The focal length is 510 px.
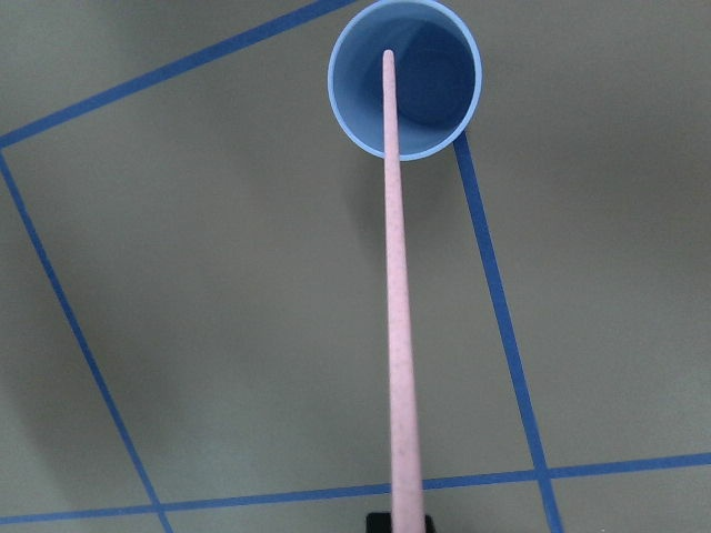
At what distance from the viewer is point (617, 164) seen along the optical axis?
344 millimetres

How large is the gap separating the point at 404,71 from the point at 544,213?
0.141 meters

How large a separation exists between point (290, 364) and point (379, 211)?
16.4 cm

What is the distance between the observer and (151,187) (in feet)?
1.444

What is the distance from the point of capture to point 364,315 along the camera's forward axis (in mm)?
426

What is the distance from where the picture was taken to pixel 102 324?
0.502 metres

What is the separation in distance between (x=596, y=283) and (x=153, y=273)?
1.213 ft

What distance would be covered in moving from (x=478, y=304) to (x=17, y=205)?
43.2 centimetres

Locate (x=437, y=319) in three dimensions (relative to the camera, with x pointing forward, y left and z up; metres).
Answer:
(0.410, -0.064, -0.043)

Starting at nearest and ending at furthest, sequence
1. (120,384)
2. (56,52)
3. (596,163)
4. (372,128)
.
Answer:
(372,128) → (596,163) → (56,52) → (120,384)

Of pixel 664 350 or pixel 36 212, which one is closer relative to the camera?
pixel 664 350

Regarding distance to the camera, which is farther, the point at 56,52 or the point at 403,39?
the point at 56,52

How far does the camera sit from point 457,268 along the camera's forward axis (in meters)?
0.393

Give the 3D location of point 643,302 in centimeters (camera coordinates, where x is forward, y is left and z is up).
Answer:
(36.6, -20.5, -2.7)

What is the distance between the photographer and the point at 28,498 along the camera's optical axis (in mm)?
614

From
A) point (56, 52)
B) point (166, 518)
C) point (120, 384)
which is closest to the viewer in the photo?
point (56, 52)

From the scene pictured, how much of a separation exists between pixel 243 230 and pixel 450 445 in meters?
0.255

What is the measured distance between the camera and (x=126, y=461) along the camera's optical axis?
0.550m

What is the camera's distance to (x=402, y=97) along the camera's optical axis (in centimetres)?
36.4

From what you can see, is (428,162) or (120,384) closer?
(428,162)

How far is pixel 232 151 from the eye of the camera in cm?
41.1

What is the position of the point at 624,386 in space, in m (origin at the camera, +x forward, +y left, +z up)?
(0.387, -0.202, -0.092)

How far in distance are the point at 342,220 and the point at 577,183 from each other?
0.564ft
